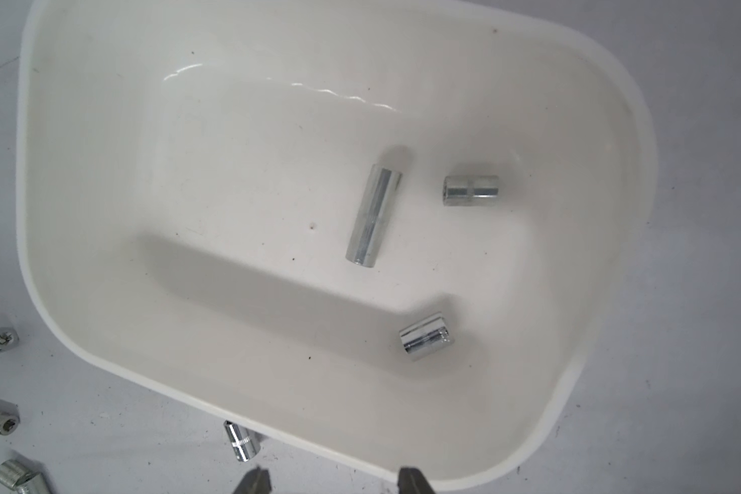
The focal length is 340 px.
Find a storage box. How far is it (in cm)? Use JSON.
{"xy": [35, 211], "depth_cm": 16.2}
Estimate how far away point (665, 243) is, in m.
0.17
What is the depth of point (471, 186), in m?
0.17
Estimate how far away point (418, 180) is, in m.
0.18
